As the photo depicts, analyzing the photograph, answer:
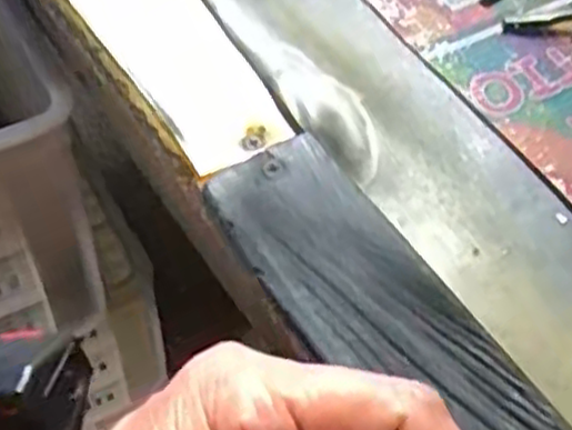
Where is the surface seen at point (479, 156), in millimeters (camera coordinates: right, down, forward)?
(76, -23, 313)

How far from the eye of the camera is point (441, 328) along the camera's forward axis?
0.26 meters

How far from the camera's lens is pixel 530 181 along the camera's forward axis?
30.6 centimetres

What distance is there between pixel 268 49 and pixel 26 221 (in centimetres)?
27.7

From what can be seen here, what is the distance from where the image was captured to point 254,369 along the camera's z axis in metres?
0.17

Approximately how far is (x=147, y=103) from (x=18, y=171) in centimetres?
20.2

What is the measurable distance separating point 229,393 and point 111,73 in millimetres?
201

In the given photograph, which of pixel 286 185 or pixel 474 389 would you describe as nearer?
pixel 474 389

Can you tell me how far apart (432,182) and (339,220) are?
0.05m

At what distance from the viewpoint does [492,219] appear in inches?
11.69

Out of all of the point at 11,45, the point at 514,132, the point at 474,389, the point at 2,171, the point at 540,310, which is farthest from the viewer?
the point at 11,45

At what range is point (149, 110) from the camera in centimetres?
31.1

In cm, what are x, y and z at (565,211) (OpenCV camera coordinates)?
(10.6, -0.1, 29.9)

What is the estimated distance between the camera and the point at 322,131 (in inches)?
12.28

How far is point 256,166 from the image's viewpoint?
29.4 centimetres

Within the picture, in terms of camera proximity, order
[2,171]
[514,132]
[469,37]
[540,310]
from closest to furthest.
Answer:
[540,310]
[514,132]
[469,37]
[2,171]

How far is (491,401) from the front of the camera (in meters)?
0.25

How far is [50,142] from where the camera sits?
1.547ft

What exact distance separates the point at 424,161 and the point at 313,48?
7.1 centimetres

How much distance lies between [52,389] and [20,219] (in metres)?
0.34

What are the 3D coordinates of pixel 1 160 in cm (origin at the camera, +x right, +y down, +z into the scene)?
(-16.4, -3.2, 46.3)

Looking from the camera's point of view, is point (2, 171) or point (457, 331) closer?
point (457, 331)
